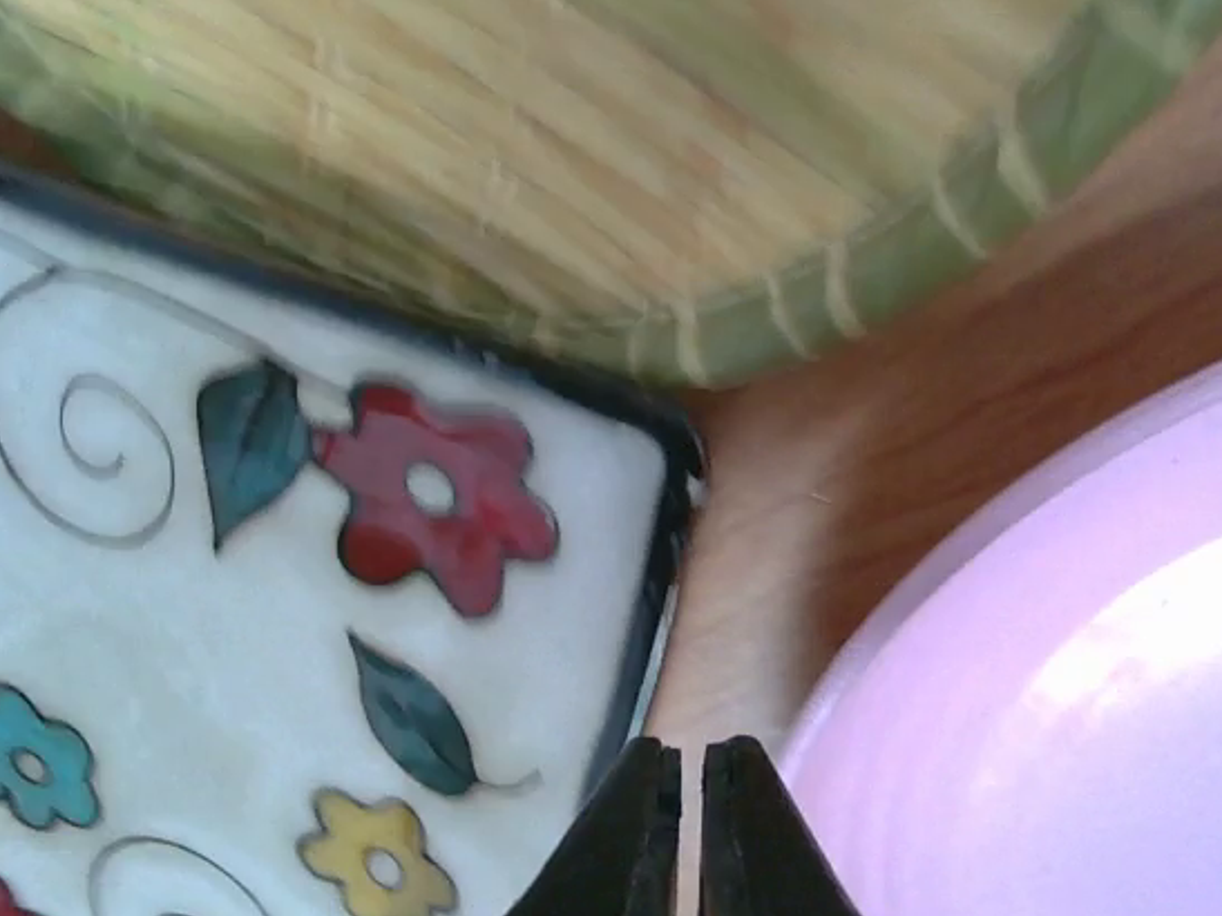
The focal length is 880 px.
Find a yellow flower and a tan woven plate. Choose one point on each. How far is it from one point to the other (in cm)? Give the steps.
Yellow flower: pixel (367, 847), depth ≈ 15.7 cm
Tan woven plate: pixel (651, 159), depth ≈ 11.1 cm
Difference in the image plane ≈ 12.0 cm
Depth difference = 15.7 − 11.1 = 4.6 cm
Total distance = √(difference in the image plane² + depth difference²) = √(12.0² + 4.6²) = 12.9 cm
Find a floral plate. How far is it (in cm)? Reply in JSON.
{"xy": [322, 577], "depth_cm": 13.7}
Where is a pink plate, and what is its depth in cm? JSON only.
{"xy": [1093, 769], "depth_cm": 12.5}
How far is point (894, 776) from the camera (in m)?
0.133
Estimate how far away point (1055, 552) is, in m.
0.116
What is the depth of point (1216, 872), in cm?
12.5
